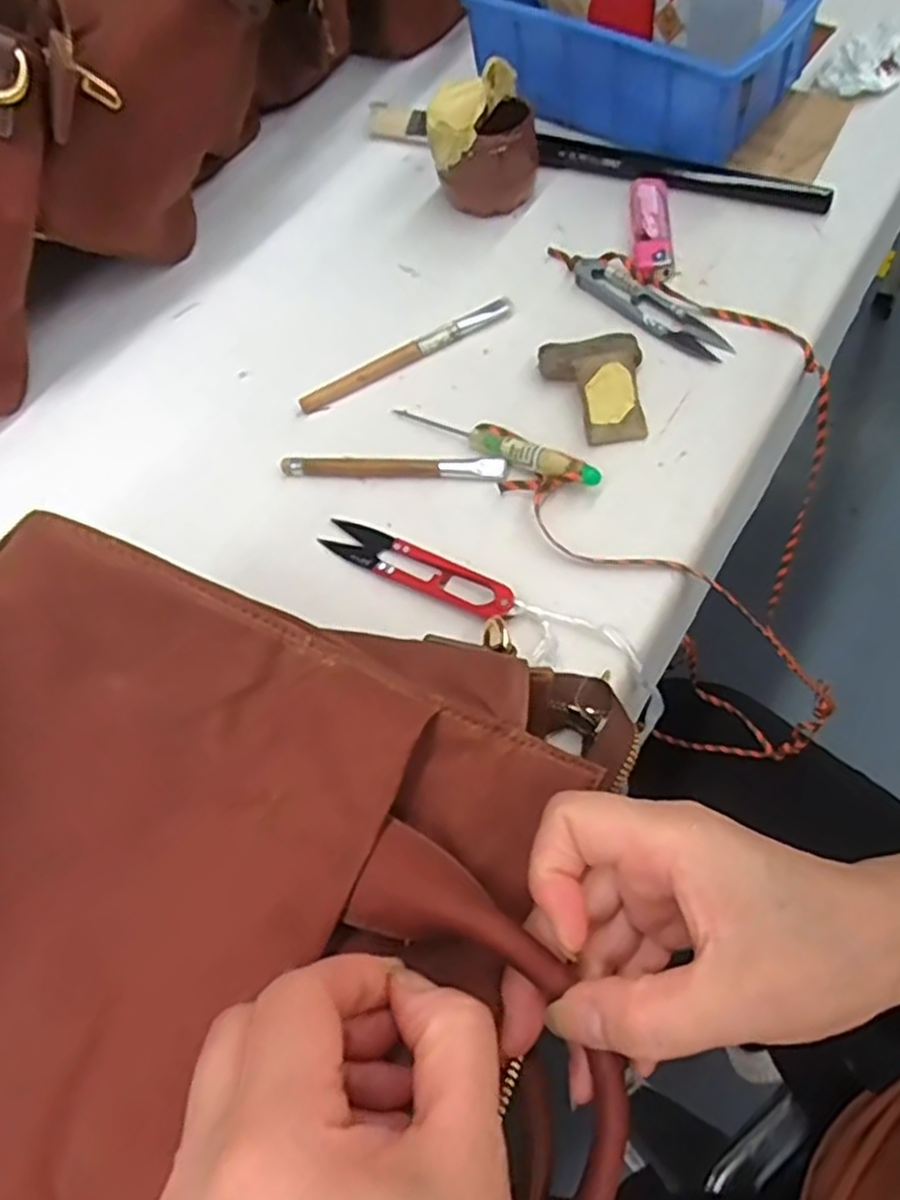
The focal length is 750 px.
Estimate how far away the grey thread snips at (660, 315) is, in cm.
42.0
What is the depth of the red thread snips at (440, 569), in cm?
34.5
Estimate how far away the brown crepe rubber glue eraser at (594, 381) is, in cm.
38.7
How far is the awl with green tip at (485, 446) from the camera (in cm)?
37.3
